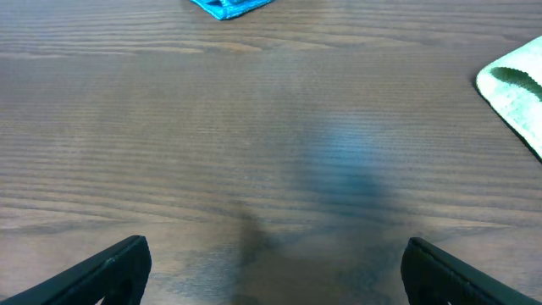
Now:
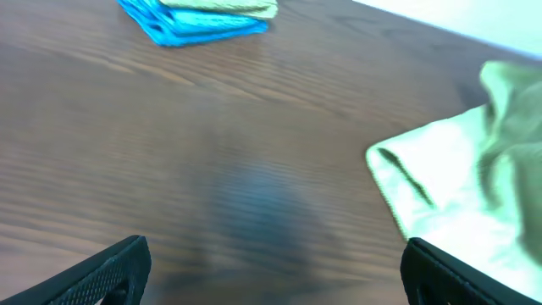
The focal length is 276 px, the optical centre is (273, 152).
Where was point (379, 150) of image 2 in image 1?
[494, 72]
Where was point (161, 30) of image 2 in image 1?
[219, 4]
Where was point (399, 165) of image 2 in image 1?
[528, 84]
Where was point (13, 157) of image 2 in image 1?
[125, 146]
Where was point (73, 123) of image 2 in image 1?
[162, 109]
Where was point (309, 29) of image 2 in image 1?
out of view
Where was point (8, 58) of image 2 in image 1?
[107, 66]
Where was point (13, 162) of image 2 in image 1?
[126, 150]
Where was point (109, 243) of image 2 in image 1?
[211, 209]
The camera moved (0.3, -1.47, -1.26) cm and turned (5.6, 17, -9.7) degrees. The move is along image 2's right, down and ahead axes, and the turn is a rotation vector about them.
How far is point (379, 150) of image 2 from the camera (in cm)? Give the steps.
In image 1: (494, 72)
Lens distortion: small
Without the rotation = (494, 72) rotated by (-5.6, -17, 9.7) degrees = (387, 136)
Disparity in y = 136 - 150 = -14 px
Pixels from centre = 136 - 152 = -16 px
Depth = (focal length · move down - pixels from centre · move ahead) / disparity = (276 · (-1.47) - (-16) · (-1.26)) / (-14) = (-405.72 - 20.16) / (-14) = -425.88 / (-14) = 30.4 cm
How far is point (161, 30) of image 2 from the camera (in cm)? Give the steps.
In image 1: (219, 4)
Lens distortion: small
Without the rotation = (219, 4) rotated by (-5.6, -17, 9.7) degrees = (158, 11)
Disparity in y = 11 - 30 = -19 px
Pixels from centre = 11 - 152 = -141 px
Depth = (focal length · move down - pixels from centre · move ahead) / disparity = (276 · (-1.47) - (-141) · (-1.26)) / (-19) = (-405.72 - 177.66) / (-19) = -583.38 / (-19) = 30.7 cm
